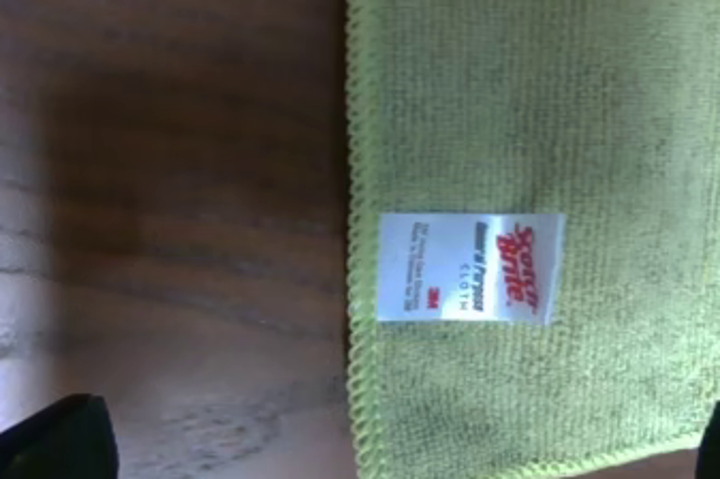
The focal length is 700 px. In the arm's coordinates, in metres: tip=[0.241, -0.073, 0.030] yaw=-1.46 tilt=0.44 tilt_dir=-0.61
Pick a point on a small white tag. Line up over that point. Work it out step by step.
Small white tag: at (468, 266)
Where the gripper would land: (343, 351)
Error right in the image ≈ 0.026 m
Error up in the image ≈ 0.013 m
Image right, in the arm's axes = (cos(yaw), sin(yaw)) = (cos(-1.46), sin(-1.46)) = (0.111, -0.994)
Image up, in the arm's axes = (-sin(yaw), cos(yaw)) = (0.994, 0.111)
Move = error right × image right + error up × image up = 0.026 × (0.111, -0.994) + 0.013 × (0.994, 0.111) = (0.016, -0.024) m
New position = tip + move = (0.241, -0.073) + (0.016, -0.024) = (0.257, -0.097) m
Distance to move = √(0.016² + (-0.024)²) = 0.029 m
Lined up to begin with (within 0.02 m)? 0.029 ≥ 0.02, so no
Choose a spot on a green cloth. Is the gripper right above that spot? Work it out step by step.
Green cloth: at (716, 9)
Where the gripper would land: (343, 351)
Error right in the image ≈ 0.081 m
Error up in the image ≈ 0.064 m
Image right, in the arm's axes = (cos(yaw), sin(yaw)) = (cos(-1.46), sin(-1.46)) = (0.111, -0.994)
Image up, in the arm's axes = (-sin(yaw), cos(yaw)) = (0.994, 0.111)
Move = error right × image right + error up × image up = 0.081 × (0.111, -0.994) + 0.064 × (0.994, 0.111) = (0.073, -0.073) m
New position = tip + move = (0.241, -0.073) + (0.073, -0.073) = (0.314, -0.146) m
Distance to move = √(0.073² + (-0.073)²) = 0.103 m
Lined up (within 0.02 m)? 0.103 ≥ 0.02, so no
